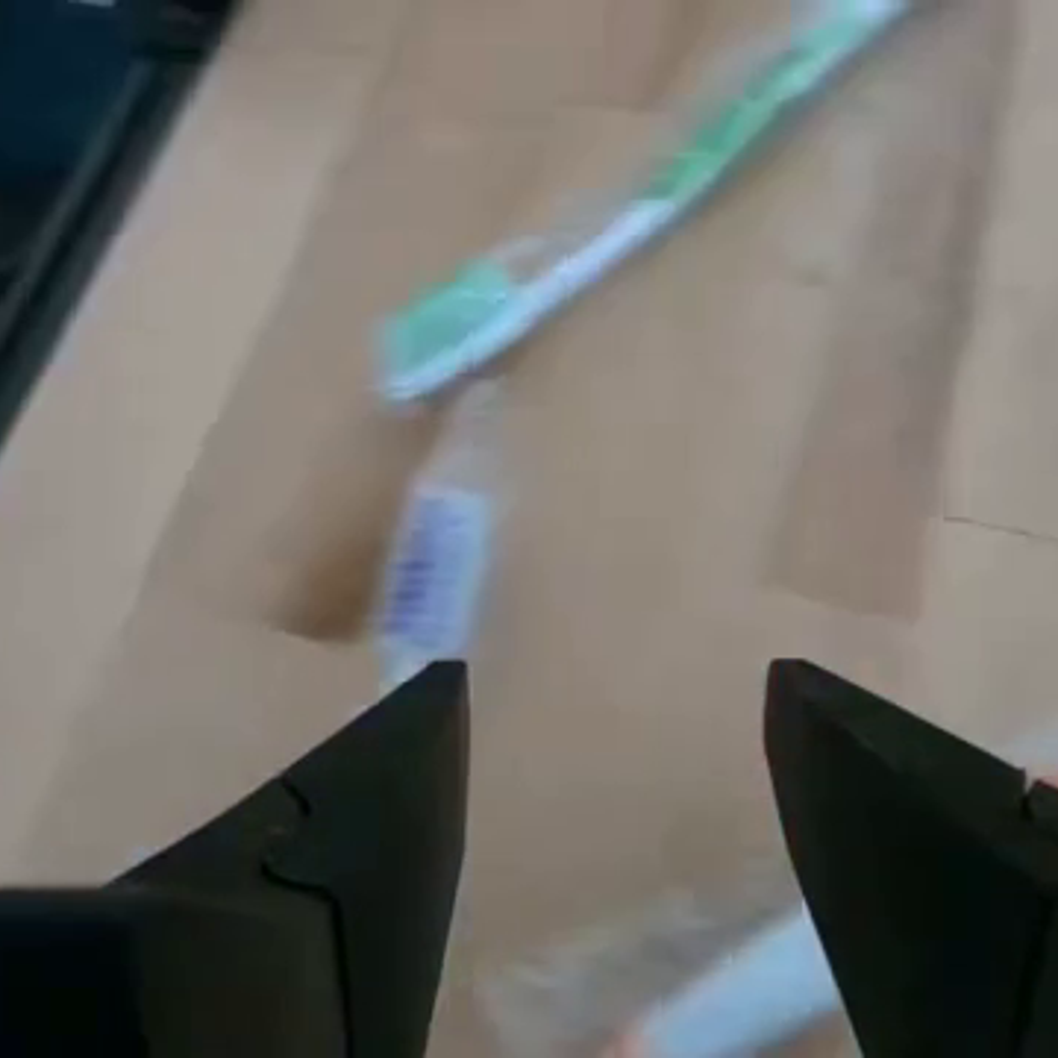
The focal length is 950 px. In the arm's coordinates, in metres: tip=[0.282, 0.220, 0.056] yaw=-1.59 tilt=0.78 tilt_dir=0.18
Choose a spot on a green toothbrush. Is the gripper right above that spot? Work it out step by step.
Green toothbrush: pixel (621, 233)
Where the gripper would land: (651, 774)
Offset right in the picture ≈ 0.000 m
Offset up in the picture ≈ 0.109 m
Picture right, in the arm's axes = (cos(yaw), sin(yaw)) = (cos(-1.59), sin(-1.59)) = (-0.019, -1.000)
Picture up, in the arm's axes = (-sin(yaw), cos(yaw)) = (1.000, -0.019)
Move = offset right · picture right + offset up · picture up = 0.000 · (-0.019, -1.000) + 0.109 · (1.000, -0.019) = (0.109, -0.002) m
Goal = tip + move = (0.282, 0.220) + (0.109, -0.002) = (0.391, 0.218) m
Distance to move = √(0.109² + (-0.002)²) = 0.109 m
Lined up (within 0.02 m)? 0.109 ≥ 0.02, so no
